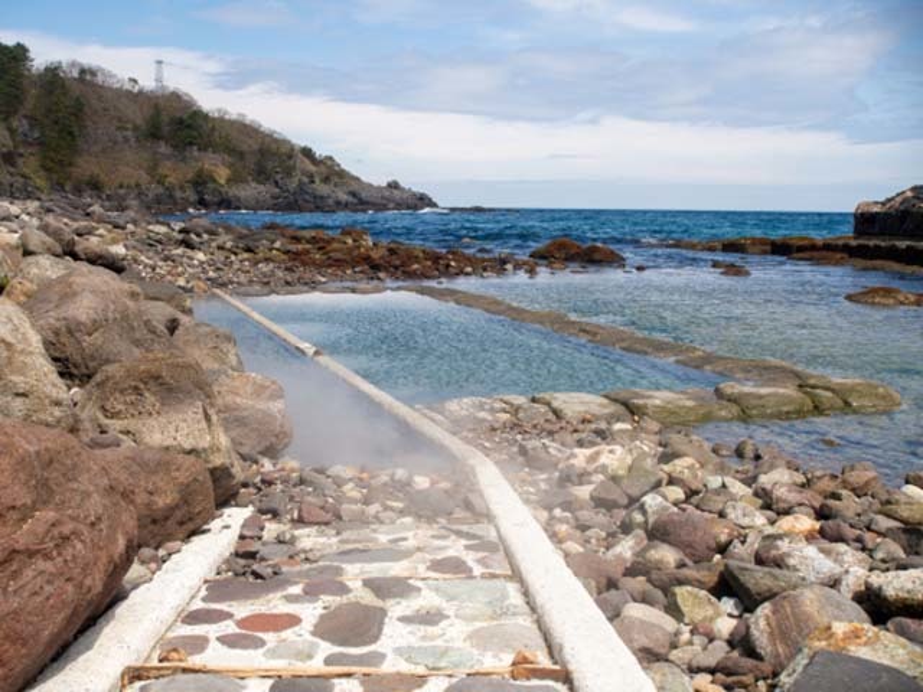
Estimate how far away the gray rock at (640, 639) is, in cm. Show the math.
Edge pixels: (614, 626), (673, 646)
True size ~ 31.0 cm
Size in pixels = sqrt((673 - 614)**2 + (646 - 626)**2) = 62 px
Focal length ~ 870 px
Distance from the camera = focal length * true size / size in pixels = 870 * 31.0 / 62 = 435.0 cm
